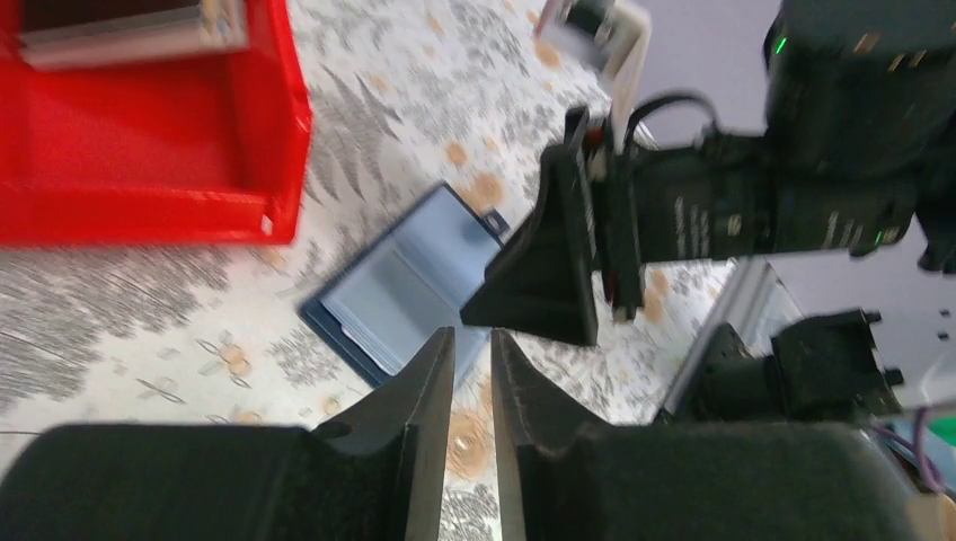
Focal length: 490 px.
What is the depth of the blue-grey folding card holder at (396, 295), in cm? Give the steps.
True size: about 10.1 cm
Edges: (377, 240), (478, 353)
Size in pixels = sqrt((478 - 377)^2 + (353 - 240)^2) = 152 px
Distance = focal length * true size / size in pixels = 490 * 10.1 / 152 = 32.6 cm
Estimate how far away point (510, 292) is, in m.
0.25
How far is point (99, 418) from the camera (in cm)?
20.6
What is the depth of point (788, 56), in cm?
15.6
